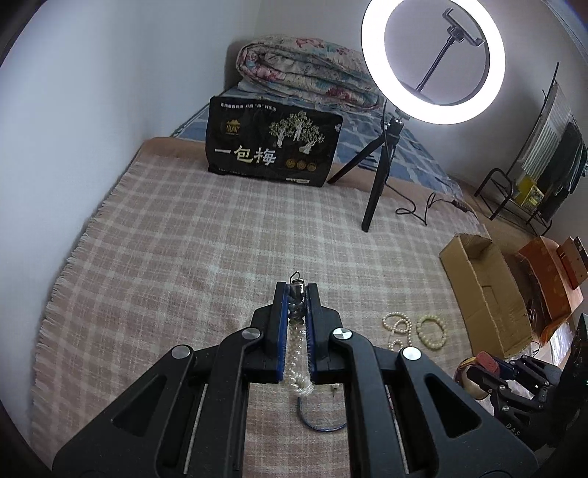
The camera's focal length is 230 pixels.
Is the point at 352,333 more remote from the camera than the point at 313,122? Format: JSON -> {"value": false}
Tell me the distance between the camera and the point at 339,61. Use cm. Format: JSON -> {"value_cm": 75.9}
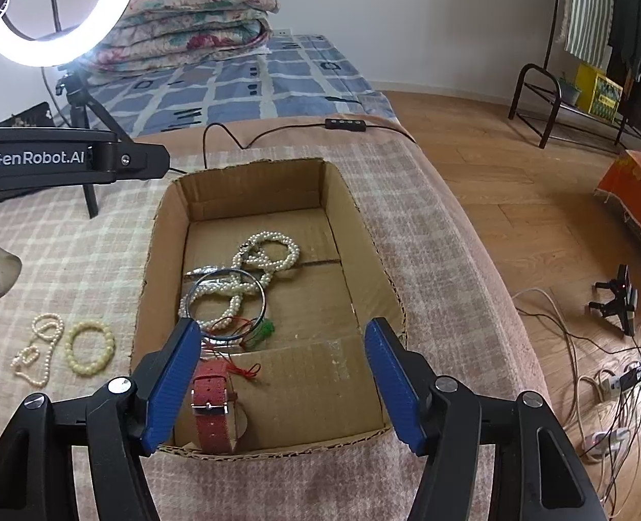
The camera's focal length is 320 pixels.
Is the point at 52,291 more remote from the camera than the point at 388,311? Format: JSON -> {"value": true}
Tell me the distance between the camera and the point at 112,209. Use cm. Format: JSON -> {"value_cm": 34.5}
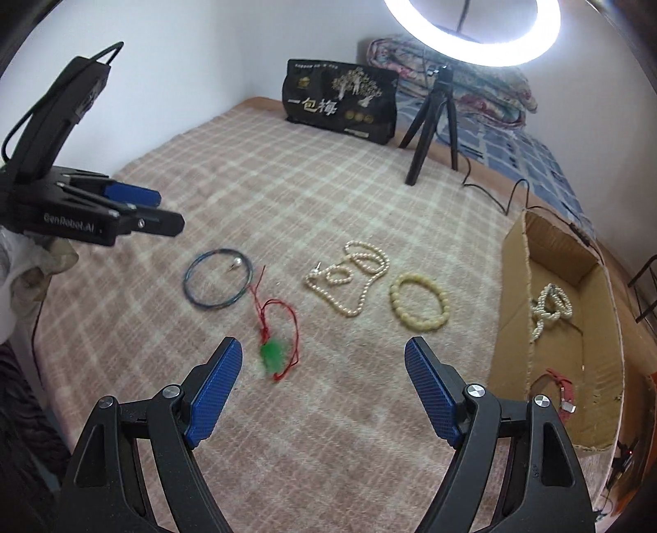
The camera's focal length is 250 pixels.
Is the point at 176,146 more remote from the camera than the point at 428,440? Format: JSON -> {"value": true}
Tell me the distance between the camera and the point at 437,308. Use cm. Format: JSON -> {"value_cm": 21.4}
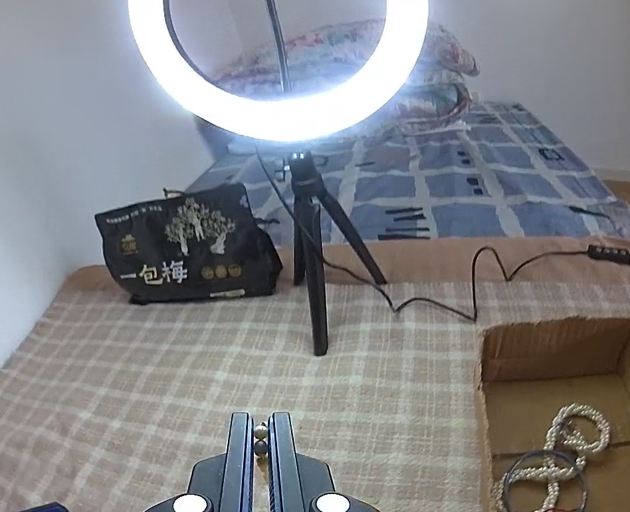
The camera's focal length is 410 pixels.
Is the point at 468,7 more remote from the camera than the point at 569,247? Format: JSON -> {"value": true}
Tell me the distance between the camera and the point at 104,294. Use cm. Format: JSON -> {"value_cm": 59.6}
